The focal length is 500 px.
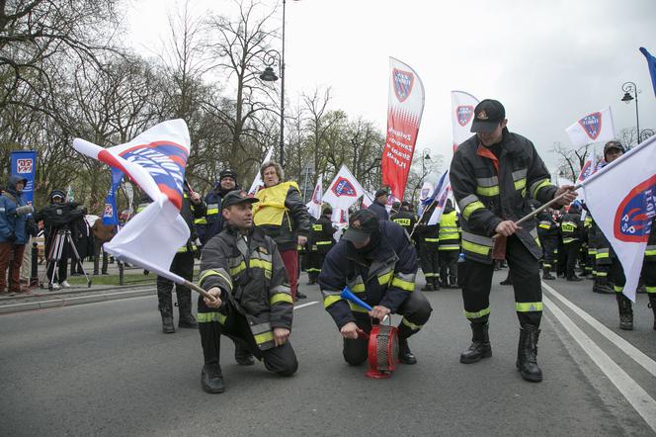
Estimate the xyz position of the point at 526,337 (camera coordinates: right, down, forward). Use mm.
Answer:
(1504, 904, 3828)

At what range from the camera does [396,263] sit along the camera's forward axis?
13.6ft

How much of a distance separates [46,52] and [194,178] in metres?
14.6

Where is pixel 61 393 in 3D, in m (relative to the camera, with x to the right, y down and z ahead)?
(-1.91, 1.26, 3.62)

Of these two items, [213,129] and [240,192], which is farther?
[213,129]

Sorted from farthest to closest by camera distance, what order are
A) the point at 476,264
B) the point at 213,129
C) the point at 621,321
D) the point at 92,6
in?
the point at 213,129 → the point at 92,6 → the point at 621,321 → the point at 476,264

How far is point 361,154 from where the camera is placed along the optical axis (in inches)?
1967

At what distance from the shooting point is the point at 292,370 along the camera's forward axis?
3982 mm

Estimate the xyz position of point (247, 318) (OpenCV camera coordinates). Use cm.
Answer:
(-62, 78, 391)

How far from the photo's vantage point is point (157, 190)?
123 inches

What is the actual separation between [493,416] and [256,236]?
2209 millimetres

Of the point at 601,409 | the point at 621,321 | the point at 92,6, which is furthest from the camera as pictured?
the point at 92,6

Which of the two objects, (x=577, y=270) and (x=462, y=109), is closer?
(x=462, y=109)

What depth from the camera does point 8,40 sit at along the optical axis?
40.7 ft

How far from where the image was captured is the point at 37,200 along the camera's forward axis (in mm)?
25656

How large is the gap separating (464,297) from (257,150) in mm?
25889

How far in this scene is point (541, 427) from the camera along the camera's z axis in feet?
9.63

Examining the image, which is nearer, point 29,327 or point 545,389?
point 545,389

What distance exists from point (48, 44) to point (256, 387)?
13381 millimetres

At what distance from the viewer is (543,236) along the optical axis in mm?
14156

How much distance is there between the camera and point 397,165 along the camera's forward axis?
9234mm

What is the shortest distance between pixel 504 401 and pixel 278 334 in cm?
166

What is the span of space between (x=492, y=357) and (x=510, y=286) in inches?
298
